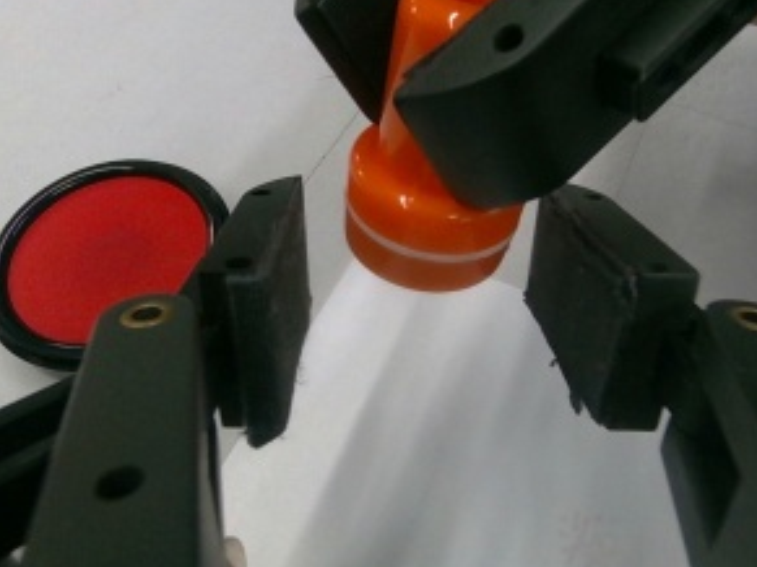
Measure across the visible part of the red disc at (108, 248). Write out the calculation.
Actual span ~ 5.6 cm
Edges: (10, 304), (194, 201)
Span in the image = sqrt((194 - 10)**2 + (304 - 201)**2) = 211 px
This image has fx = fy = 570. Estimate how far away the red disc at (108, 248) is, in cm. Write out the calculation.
Depth = focal length * actual span / span in the image = 570 * 5.6 / 211 = 15.1 cm
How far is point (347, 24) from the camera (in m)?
0.083
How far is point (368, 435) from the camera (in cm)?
14.3
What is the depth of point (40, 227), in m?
0.163
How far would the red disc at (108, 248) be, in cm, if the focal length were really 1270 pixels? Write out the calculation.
Depth = focal length * actual span / span in the image = 1270 * 5.6 / 211 = 33.7 cm
